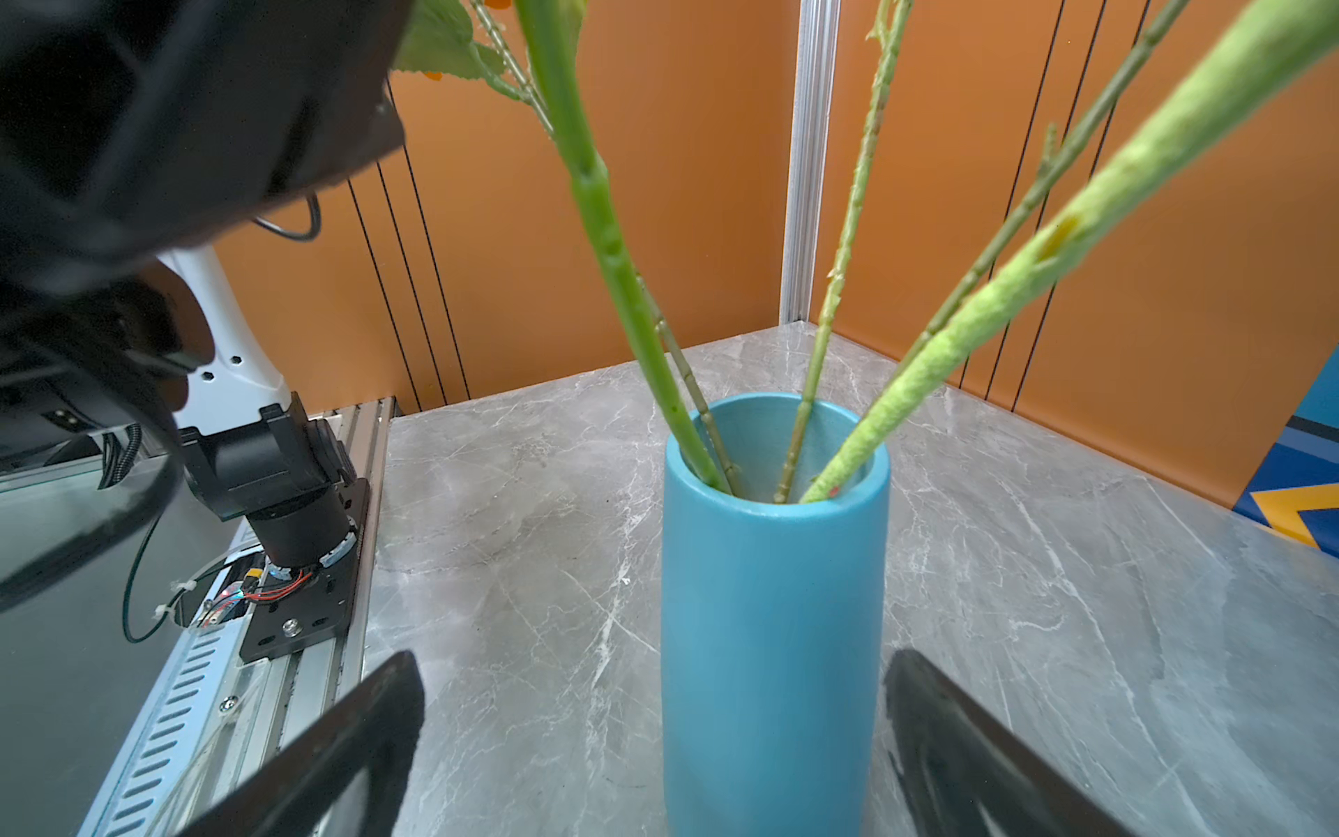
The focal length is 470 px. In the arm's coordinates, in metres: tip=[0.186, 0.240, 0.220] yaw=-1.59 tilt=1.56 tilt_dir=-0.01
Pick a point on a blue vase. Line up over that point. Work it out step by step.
Blue vase: pixel (772, 615)
Going straight down, the gripper lands: below the image
Offset right in the image ≈ 0.034 m
Offset up in the image ≈ 0.033 m
Image right, in the arm's axes = (cos(yaw), sin(yaw)) = (cos(-1.59), sin(-1.59)) = (-0.019, -1.000)
Image up, in the arm's axes = (-sin(yaw), cos(yaw)) = (1.000, -0.019)
Move = offset right * image right + offset up * image up = 0.034 * (-0.019, -1.000) + 0.033 * (1.000, -0.019) = (0.032, -0.035) m
Target = tip + move = (0.186, 0.240) + (0.032, -0.035) = (0.218, 0.205) m
Distance to move = sqrt(0.032^2 + (-0.035)^2) = 0.047 m
Lined up already (within 0.02 m)? 0.047 >= 0.02, so no
